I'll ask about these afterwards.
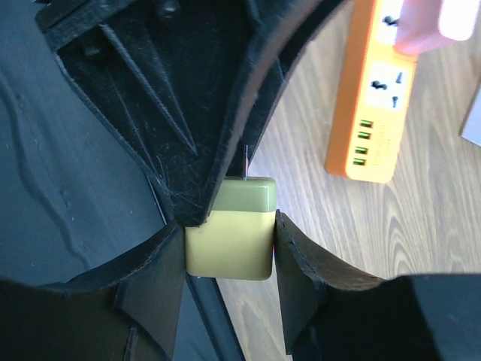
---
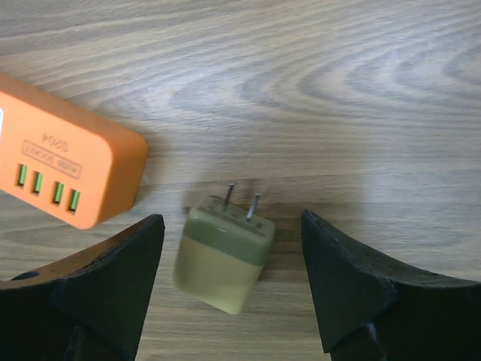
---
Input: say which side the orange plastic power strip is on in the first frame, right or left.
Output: right
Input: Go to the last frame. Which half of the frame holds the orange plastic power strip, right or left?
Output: left
